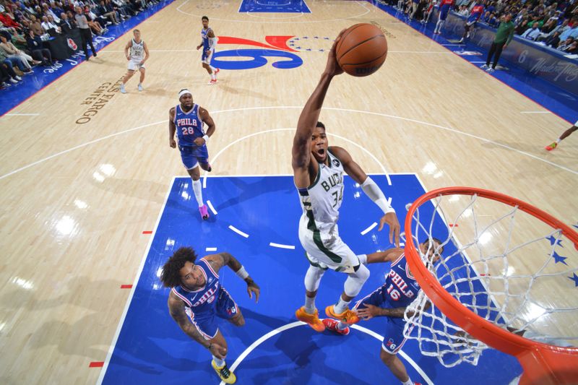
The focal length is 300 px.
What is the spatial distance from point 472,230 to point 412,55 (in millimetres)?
10033

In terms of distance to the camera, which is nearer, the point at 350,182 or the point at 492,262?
the point at 492,262

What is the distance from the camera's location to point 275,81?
9.93m

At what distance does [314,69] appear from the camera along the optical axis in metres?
10.9

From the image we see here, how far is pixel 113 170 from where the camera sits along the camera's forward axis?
20.0 ft

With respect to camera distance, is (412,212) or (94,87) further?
(94,87)

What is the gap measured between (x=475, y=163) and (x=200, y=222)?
5.82 meters

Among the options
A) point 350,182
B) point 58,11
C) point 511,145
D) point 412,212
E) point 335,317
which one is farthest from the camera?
point 58,11

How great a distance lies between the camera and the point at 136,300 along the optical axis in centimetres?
394

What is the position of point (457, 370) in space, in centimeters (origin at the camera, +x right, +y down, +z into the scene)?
(188, 198, 336)

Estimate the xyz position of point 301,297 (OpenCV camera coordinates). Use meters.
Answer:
(0.17, 1.39, 4.01)

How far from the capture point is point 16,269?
428cm

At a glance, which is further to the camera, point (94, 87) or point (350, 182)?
point (94, 87)

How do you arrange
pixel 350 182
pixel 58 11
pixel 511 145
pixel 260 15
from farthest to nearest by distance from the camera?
pixel 260 15, pixel 58 11, pixel 511 145, pixel 350 182

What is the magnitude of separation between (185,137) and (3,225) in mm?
3388

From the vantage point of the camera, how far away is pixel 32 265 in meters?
4.34

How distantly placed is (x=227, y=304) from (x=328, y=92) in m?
7.48

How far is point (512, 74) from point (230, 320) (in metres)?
13.1

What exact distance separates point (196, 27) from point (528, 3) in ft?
54.5

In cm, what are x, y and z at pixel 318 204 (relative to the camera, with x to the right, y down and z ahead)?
(27, 11, 268)

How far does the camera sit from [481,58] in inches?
492

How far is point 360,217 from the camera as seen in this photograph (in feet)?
16.8

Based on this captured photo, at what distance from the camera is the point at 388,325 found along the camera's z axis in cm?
292
